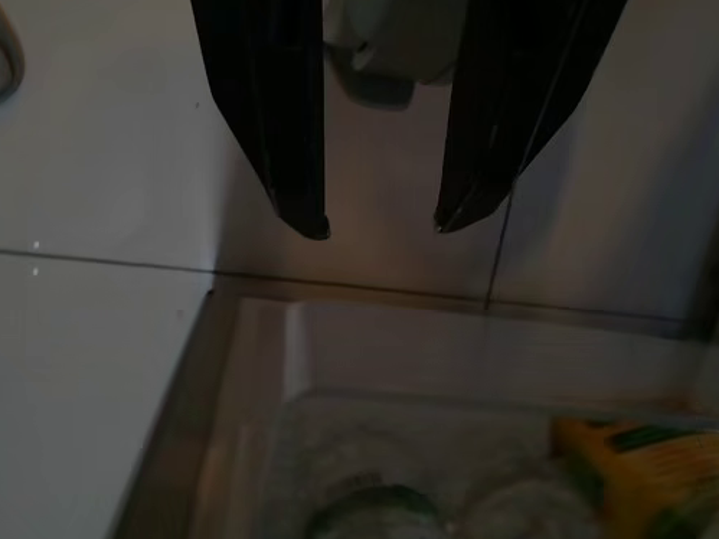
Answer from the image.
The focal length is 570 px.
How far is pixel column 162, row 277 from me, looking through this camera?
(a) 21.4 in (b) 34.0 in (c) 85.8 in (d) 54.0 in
(a) 21.4 in
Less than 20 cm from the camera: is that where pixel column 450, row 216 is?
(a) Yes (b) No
(a) Yes
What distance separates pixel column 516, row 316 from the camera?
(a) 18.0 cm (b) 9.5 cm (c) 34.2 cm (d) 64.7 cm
(d) 64.7 cm
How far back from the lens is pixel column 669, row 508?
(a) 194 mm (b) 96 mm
(a) 194 mm
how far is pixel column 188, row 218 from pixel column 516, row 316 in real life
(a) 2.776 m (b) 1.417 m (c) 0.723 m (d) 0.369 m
(d) 0.369 m
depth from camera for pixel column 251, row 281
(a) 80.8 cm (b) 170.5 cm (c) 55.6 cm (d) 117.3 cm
(c) 55.6 cm
